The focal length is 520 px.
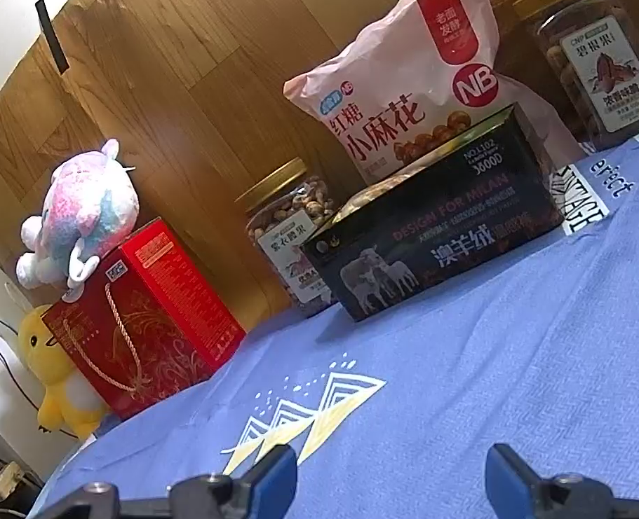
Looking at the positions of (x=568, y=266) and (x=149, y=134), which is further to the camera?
(x=149, y=134)

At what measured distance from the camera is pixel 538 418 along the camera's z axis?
7.64 inches

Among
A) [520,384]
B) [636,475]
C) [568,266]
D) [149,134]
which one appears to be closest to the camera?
[636,475]

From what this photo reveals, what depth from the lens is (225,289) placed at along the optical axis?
28.66 inches

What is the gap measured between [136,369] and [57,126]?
377mm

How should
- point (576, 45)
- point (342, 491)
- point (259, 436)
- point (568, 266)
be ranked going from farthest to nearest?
point (576, 45), point (259, 436), point (568, 266), point (342, 491)

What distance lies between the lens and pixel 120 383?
662 millimetres

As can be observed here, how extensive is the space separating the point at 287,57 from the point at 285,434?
0.430 meters

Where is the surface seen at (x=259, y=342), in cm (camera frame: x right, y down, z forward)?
(-7.1, 9.5, 59.9)

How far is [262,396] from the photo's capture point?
1.395 ft

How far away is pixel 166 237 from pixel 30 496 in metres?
0.552

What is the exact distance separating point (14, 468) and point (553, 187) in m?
0.937

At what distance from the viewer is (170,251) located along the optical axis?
0.652m

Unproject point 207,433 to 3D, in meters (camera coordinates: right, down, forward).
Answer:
(-0.098, 0.143, 0.417)

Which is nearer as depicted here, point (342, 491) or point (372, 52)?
point (342, 491)

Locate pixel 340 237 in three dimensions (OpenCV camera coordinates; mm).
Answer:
(17, -18, 429)

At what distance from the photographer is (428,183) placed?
37.8 centimetres

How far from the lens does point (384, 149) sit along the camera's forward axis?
524 mm

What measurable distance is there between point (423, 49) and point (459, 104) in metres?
0.070

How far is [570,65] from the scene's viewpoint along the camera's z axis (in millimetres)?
413

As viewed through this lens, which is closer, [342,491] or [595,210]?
[342,491]

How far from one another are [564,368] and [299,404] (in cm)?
21.2

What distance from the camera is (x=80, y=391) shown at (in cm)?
70.3
